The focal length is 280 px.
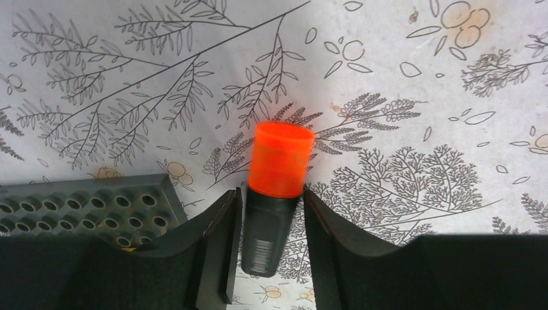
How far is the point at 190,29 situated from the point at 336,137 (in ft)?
0.256

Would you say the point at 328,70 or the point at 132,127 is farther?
the point at 132,127

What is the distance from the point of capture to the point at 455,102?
115 millimetres

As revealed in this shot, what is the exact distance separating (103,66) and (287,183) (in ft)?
0.322

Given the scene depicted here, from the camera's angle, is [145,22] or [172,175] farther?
[172,175]

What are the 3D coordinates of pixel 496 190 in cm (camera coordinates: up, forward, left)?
(-1.6, 13.6, -11.0)

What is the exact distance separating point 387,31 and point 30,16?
0.478 ft

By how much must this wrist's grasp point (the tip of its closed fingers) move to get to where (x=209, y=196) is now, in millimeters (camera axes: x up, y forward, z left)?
(-3, 10, 36)

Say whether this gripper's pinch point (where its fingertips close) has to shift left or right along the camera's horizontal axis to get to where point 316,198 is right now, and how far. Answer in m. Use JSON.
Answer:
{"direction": "right", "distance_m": 0.021}

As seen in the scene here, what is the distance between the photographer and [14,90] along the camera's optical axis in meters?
0.136

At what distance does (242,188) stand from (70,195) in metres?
0.099

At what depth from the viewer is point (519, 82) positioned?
10.8cm

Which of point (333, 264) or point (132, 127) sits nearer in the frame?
point (333, 264)

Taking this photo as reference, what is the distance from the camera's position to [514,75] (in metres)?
0.107

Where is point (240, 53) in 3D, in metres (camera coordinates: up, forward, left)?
(0.043, 0.114, 0.015)

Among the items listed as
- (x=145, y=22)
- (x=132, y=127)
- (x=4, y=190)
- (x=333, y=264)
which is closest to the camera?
(x=333, y=264)

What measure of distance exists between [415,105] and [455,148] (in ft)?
0.100

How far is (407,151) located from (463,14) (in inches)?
2.28

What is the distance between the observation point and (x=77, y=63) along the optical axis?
0.408 feet

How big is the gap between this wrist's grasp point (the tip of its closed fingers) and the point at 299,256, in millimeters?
57

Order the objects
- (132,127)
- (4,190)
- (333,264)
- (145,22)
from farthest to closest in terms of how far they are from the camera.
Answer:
(4,190) > (132,127) > (145,22) > (333,264)

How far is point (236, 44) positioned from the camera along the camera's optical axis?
0.369 ft

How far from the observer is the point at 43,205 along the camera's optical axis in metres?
0.160

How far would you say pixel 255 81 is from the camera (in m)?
0.120

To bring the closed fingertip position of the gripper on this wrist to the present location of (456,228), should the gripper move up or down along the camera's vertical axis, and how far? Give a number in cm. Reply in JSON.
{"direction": "down", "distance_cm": 2.0}

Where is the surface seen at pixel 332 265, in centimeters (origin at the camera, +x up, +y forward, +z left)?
(-2.7, 7.1, -1.5)

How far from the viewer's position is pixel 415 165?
5.25 inches
